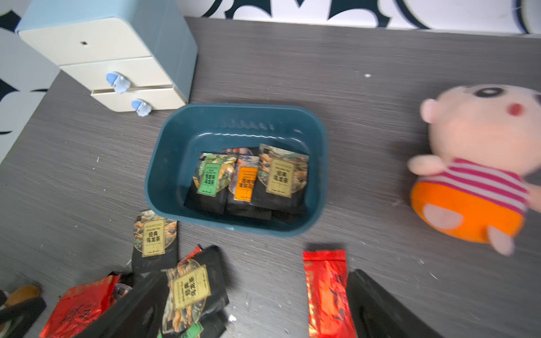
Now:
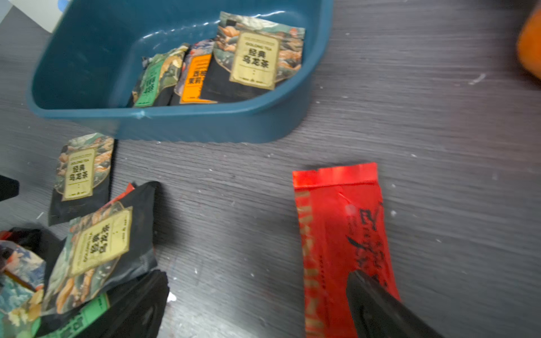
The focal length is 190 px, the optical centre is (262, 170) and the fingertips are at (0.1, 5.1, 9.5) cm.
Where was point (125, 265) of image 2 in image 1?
[212, 304]
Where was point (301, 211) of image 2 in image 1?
[307, 273]
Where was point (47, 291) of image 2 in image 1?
[163, 319]
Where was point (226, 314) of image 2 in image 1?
[266, 327]
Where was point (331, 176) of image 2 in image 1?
[323, 255]
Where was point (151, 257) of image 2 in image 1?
[226, 298]
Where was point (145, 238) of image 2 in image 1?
[220, 287]
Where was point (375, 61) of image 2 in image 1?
[347, 182]
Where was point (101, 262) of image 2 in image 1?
[195, 301]
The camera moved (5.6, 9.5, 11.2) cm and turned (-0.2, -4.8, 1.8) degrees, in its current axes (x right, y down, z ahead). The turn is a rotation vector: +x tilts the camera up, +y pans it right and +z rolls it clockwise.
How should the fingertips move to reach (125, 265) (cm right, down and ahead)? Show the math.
Match in image 1: (212, 304)
Lens distortion: small
With the camera's turn undone = (212, 304) rotated by (0.2, 4.8, -1.8) degrees = (233, 302)
Shift in x = 233 − 125 = 108 px
Pixels from centre = 233 − 262 = -29 px
Depth = (focal length × move right − pixels from centre × move ahead) ÷ shift = (190 × 5.6 − (-29) × 11.2) ÷ 108 = (1064 − (-324.8)) ÷ 108 = 1388.8 ÷ 108 = 12.9 cm
Right of the camera ≈ -9.3 cm
Down from the camera ≈ 6.0 cm
From the fingertips = (right, down, depth) − fingertips = (-9.3, 6.0, 12.9) − (0.1, 5.1, 9.5) = (-9.4, 0.9, 3.4) cm
Between the fingers? no
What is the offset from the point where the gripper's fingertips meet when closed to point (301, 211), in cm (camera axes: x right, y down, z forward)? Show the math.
Match in image 1: (307, 273)
Lens distortion: small, but non-square pixels can throw off triangulation
Depth by eye ≈ 12.4 cm
Right of the camera ≈ 2.6 cm
Down from the camera ≈ 2.5 cm
From the fingertips = (right, down, depth) − fingertips = (2.6, 2.5, 12.4) − (0.1, 5.1, 9.5) = (2.5, -2.6, 2.9) cm
Between the fingers? no
